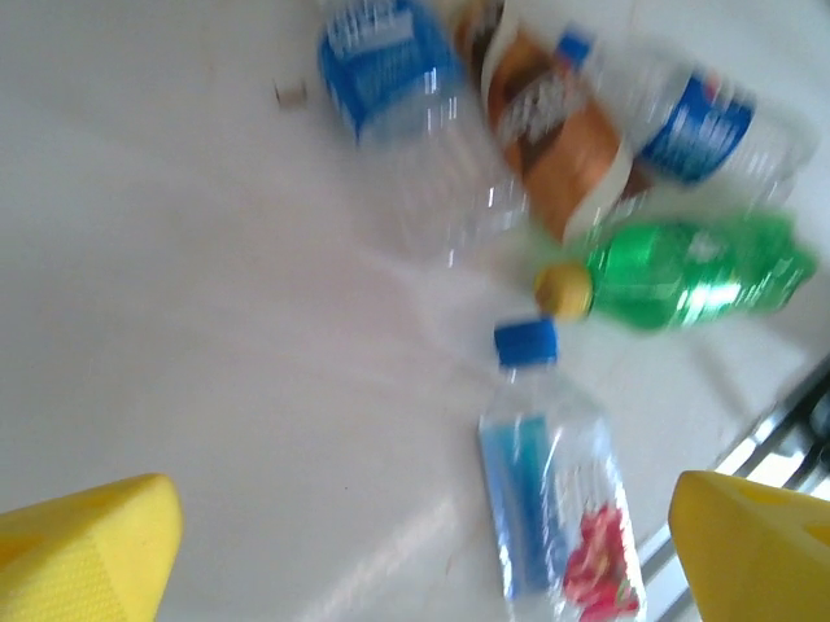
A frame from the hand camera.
From the camera's view, if a tape measure were pulled out from the green bottle at pixel (684, 271) to reach the gripper, which way would it extend, left or right?
Options: left | right
Answer: left
To bring the brown Nescafe bottle at pixel (560, 143) within the gripper's grasp, should the gripper travel toward the camera image's right side?
Options: yes | no
Answer: yes
If someone blew on the brown Nescafe bottle at pixel (560, 143) from the side facing the middle of the photo, which way would it drift in the image, right or left?
Options: left | right
Answer: right
